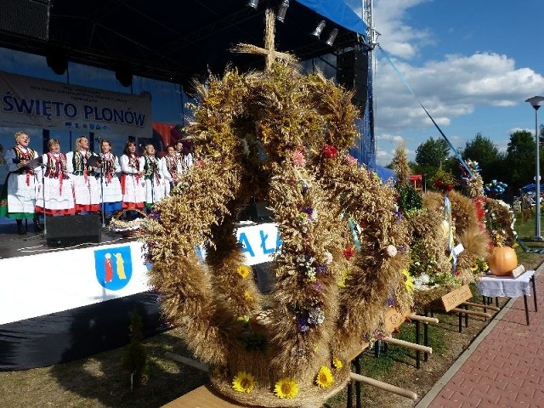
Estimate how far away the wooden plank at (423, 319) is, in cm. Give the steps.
Edge pixels: (408, 315), (438, 322)
Physical size ≈ 34.8 cm
Apparent size = √((438 − 408)² + (322 − 315)²) = 31 px
Focal length ≈ 420 px
Depth = focal length × physical size / apparent size = 420 × 34.8 / 31 = 471.5 cm
